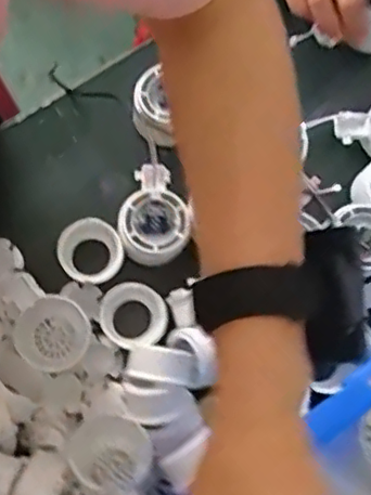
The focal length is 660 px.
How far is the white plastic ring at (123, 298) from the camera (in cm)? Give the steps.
Edge pixels: (98, 315), (168, 315)
True size ≈ 5.9 cm
Apparent size = 168 - 98 = 70 px
Distance from the camera = focal length · true size / apparent size = 660 · 5.9 / 70 = 55.6 cm
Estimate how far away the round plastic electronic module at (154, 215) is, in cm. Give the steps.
Edge pixels: (154, 163), (154, 266)
True size ≈ 8.7 cm
Apparent size = 266 - 163 = 103 px
Distance from the camera = focal length · true size / apparent size = 660 · 8.7 / 103 = 55.7 cm
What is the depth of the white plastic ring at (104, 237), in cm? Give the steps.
Edge pixels: (56, 251), (124, 251)
True size ≈ 5.9 cm
Apparent size = 124 - 56 = 68 px
Distance from the camera = focal length · true size / apparent size = 660 · 5.9 / 68 = 57.3 cm
